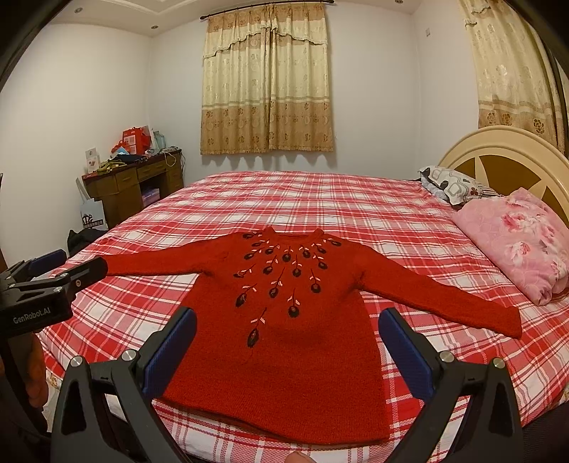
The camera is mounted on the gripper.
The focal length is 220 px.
What's the z-distance of the surface at (357,103) from the camera?
[A] 1.80m
[B] 3.83m
[C] 0.40m
[D] 0.85m
Answer:
A
Which one is more in the foreground, the surface at (242,401) or the surface at (348,369)?
[A] the surface at (242,401)
[B] the surface at (348,369)
Answer:
A
For this image, is the surface at (257,125) less than 1m away from the camera?
[A] No
[B] Yes
Answer:
A
What's the depth of the surface at (176,177) in this frame?
[A] 1.11m
[B] 4.45m
[C] 2.23m
[D] 0.56m
Answer:
C
The surface at (176,177) is how far from the surface at (242,401)?
[A] 2.55m
[B] 1.01m
[C] 1.61m
Answer:
A
which one is more distant the surface at (308,283) or the surface at (143,99)
[A] the surface at (308,283)
[B] the surface at (143,99)
Answer:
B
